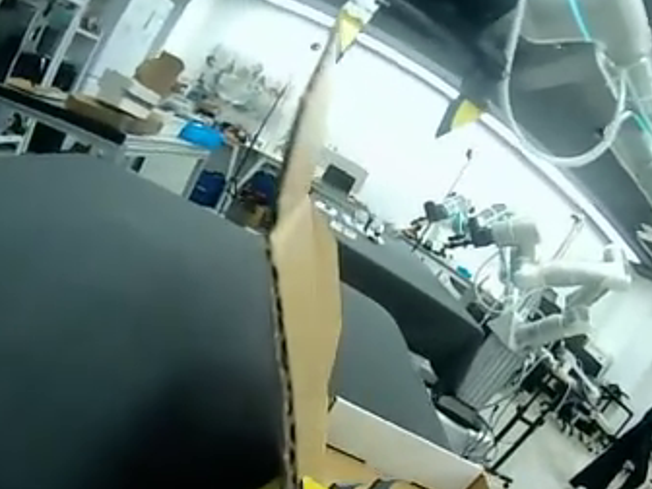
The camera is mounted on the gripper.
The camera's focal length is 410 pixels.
Can you tell how far pixel (571, 78) is from the camera?

Roughly 3.04 m

What's nearer the camera in this picture, pixel (43, 470) or pixel (515, 458)?

Pixel (43, 470)

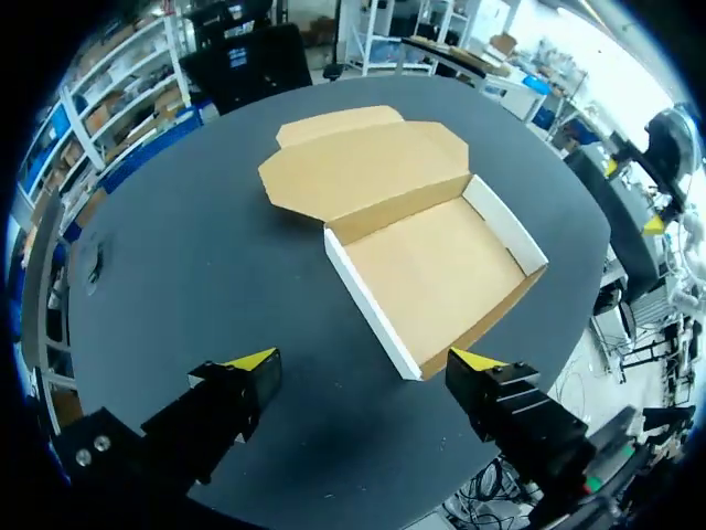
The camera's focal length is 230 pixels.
Can you tell how far pixel (383, 465) is from the camera?

Roughly 0.15 m

What's nearer the camera in this picture, pixel (469, 89) or pixel (201, 108)?

Pixel (469, 89)

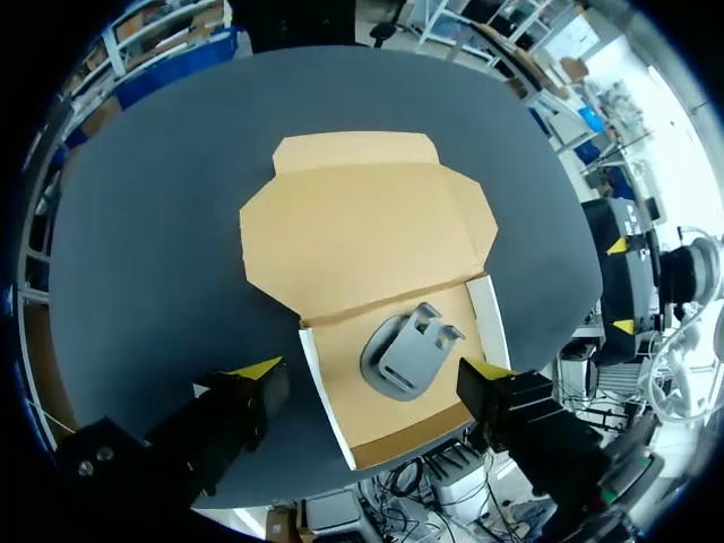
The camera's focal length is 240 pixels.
Can you tell how far pixel (362, 235) is from the camera?

Roughly 0.21 m

What's nearer the camera in this picture, pixel (398, 88) or pixel (267, 348)?

Pixel (267, 348)

